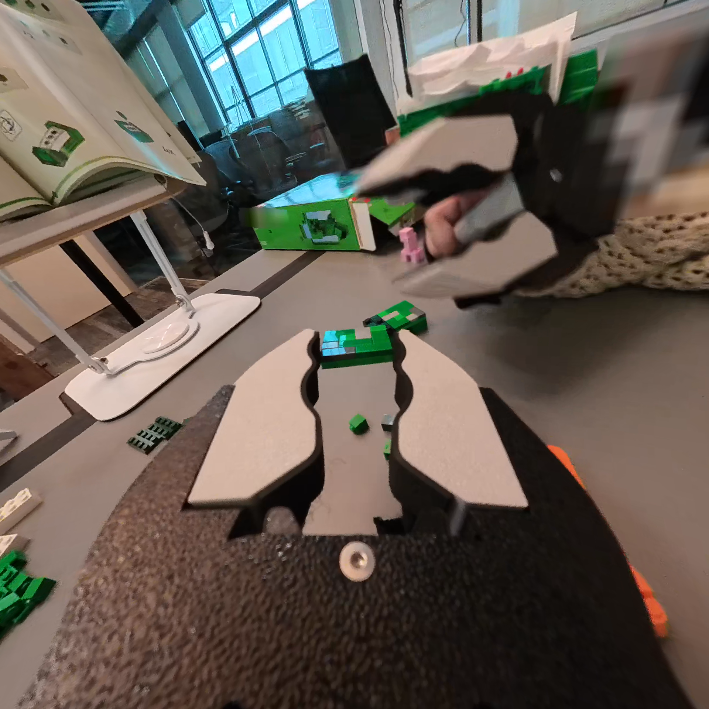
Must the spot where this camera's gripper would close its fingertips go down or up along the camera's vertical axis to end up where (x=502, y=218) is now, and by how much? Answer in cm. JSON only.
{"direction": "up", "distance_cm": 7.2}

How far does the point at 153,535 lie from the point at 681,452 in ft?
0.70

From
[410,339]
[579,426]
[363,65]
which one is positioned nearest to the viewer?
[410,339]

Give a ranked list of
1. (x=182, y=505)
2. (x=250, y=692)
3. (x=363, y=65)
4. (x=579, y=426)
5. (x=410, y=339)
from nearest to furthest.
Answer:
1. (x=250, y=692)
2. (x=182, y=505)
3. (x=410, y=339)
4. (x=579, y=426)
5. (x=363, y=65)

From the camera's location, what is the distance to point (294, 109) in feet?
12.29

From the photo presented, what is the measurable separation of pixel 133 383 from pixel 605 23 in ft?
14.50

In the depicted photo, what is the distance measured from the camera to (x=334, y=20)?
10.925 ft

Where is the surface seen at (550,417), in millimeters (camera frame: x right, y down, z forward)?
(115, 37, 175)

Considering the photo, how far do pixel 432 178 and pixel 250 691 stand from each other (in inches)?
6.83

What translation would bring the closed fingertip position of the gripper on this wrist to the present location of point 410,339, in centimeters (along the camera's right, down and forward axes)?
(2.2, 0.3, -2.6)

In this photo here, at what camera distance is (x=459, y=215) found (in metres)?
0.20

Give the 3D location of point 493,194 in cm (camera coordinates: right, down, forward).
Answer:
(8.4, -9.7, 17.9)

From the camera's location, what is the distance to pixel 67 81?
278mm

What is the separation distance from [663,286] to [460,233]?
164 millimetres

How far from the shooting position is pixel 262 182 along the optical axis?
129.22 inches

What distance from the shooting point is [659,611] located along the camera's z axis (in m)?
0.10

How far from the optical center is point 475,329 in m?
0.25

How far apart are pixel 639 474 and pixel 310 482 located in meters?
0.16

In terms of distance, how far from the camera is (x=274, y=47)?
13.892ft

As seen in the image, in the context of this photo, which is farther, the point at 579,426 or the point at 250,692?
the point at 579,426

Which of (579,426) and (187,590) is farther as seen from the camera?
(579,426)

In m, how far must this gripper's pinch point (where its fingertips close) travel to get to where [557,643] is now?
0.12

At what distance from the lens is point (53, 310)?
2782 mm

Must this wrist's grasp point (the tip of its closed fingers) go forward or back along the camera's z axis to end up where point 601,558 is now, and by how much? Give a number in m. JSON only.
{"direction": "back", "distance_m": 0.090}

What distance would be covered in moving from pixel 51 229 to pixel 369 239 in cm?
33.0

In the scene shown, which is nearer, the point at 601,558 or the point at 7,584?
the point at 601,558

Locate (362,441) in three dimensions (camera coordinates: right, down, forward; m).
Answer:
(0.006, 0.058, 0.198)
